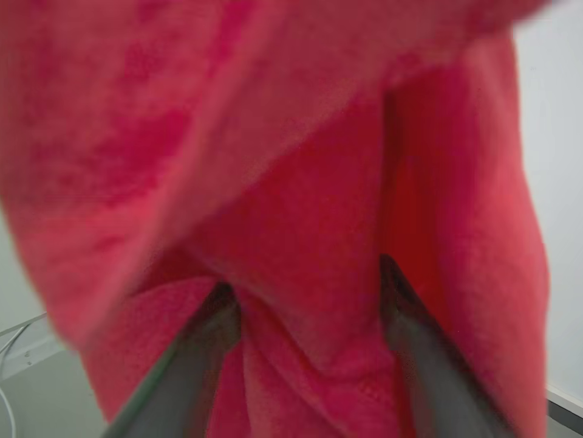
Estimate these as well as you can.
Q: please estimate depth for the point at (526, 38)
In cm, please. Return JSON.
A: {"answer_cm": 42.4}
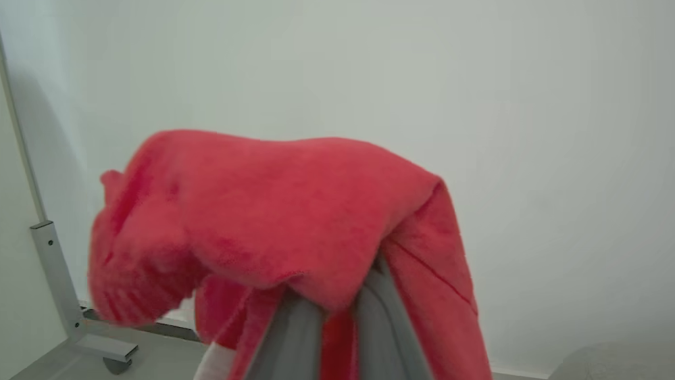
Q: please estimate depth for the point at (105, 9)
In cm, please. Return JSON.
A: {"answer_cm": 70.3}
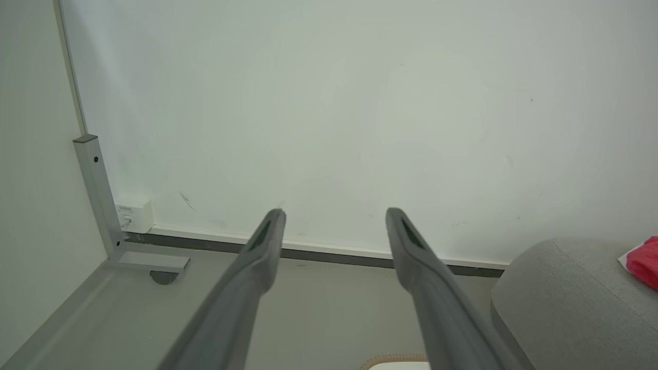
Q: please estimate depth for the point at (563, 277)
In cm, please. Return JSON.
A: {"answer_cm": 49.4}
